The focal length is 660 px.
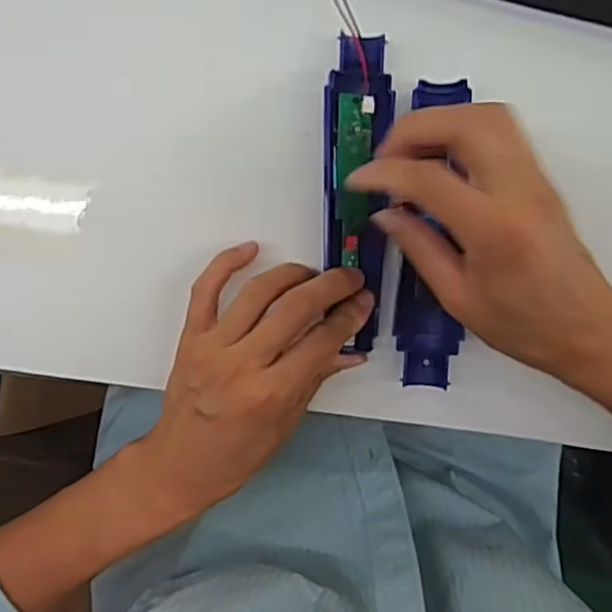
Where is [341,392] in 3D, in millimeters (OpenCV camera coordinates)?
(21, 51, 391)

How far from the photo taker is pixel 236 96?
0.398m

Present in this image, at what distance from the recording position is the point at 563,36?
1.248ft

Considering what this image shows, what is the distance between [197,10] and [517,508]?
430 mm

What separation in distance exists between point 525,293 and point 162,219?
23.1cm

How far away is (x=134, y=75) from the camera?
394 mm

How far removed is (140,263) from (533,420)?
0.853ft

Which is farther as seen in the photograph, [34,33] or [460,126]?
[34,33]

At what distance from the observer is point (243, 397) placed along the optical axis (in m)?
0.329

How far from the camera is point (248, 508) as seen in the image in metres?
0.452

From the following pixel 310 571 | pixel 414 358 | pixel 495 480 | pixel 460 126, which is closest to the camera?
pixel 460 126

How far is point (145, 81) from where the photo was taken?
0.396m

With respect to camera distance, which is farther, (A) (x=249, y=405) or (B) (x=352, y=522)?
(B) (x=352, y=522)

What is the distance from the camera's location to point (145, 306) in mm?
424

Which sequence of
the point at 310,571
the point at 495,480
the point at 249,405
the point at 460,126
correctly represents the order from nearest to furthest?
the point at 460,126 < the point at 249,405 < the point at 310,571 < the point at 495,480

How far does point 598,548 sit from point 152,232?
99.2 cm

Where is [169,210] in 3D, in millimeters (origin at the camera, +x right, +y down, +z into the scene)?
(-87, -61, 417)

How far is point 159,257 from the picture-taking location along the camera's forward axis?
1.381 feet

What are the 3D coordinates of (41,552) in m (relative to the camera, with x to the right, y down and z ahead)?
(-0.143, 0.133, 0.355)

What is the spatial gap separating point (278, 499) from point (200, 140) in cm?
24.6

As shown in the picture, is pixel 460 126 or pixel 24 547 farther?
pixel 24 547

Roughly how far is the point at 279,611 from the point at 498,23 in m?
0.352

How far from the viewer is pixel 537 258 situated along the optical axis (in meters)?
0.292
